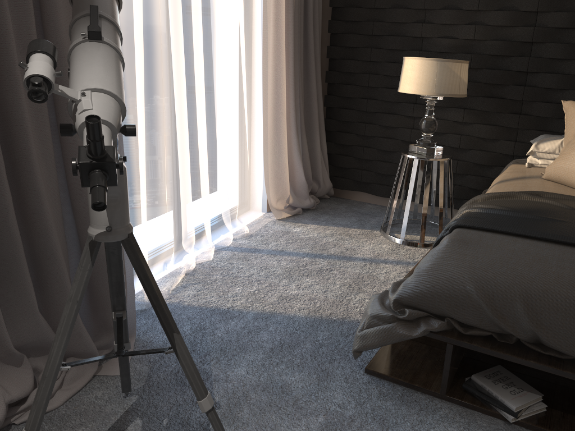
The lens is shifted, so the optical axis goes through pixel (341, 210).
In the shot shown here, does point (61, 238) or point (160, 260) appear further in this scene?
point (160, 260)

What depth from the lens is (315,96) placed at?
12.9ft

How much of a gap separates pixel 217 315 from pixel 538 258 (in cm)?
145

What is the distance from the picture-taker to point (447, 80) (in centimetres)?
311

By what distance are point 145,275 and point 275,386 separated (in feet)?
2.75

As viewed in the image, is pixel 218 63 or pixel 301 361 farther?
pixel 218 63

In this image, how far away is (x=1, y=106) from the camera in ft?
4.92

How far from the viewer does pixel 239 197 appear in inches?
132

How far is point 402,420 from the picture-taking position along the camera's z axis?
1.72m

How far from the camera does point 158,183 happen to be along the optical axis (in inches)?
95.8

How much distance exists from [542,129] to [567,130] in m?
0.60

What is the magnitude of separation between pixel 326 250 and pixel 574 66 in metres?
2.10

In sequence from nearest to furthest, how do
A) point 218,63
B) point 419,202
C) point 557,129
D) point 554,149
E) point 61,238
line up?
point 61,238
point 218,63
point 554,149
point 557,129
point 419,202

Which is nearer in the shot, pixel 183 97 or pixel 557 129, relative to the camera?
pixel 183 97

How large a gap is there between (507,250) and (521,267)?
0.10 metres

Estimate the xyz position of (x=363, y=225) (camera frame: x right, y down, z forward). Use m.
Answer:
(0.16, 0.12, 3.74)

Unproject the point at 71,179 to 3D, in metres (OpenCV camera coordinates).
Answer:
(-0.94, -0.11, 1.72)

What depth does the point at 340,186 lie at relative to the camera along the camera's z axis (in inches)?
171

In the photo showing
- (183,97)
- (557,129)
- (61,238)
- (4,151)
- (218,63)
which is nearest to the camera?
(4,151)

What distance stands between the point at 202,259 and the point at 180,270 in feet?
0.66

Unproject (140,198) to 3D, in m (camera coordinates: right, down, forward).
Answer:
(-0.93, -0.06, 2.28)

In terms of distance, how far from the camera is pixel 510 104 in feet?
11.8

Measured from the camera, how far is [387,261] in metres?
3.10
